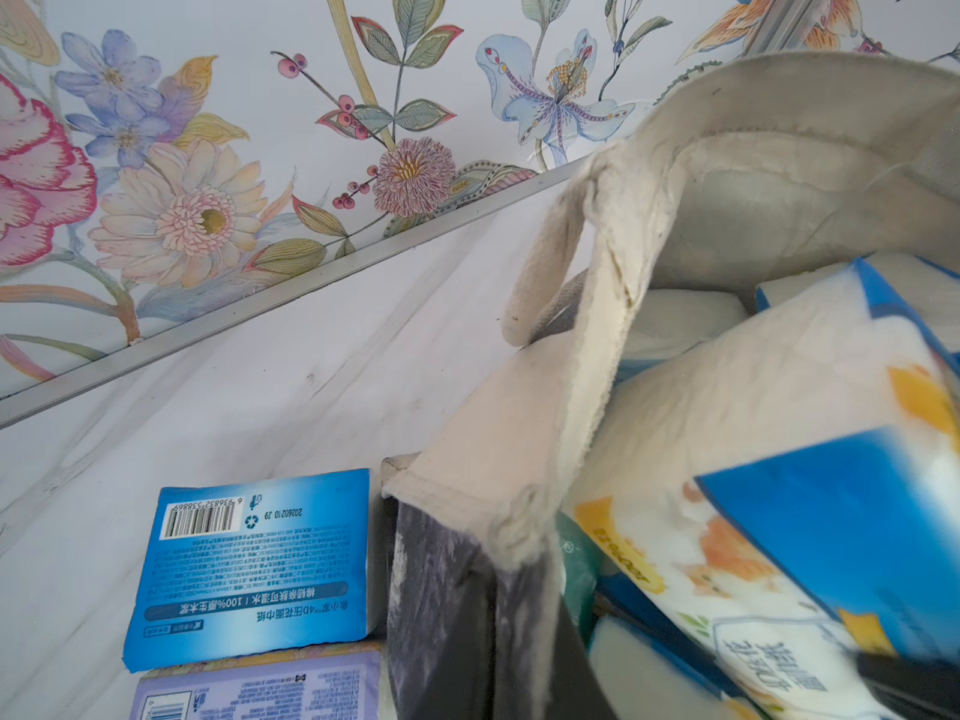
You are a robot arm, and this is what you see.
<question>Would a person facing the camera need to reach to their left to get the barcoded pack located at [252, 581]?</question>
<answer>no</answer>
<question>Which side edge, left or right, would the barcoded pack leave the frame through if it took the shortest horizontal path out?</question>
<answer>left</answer>
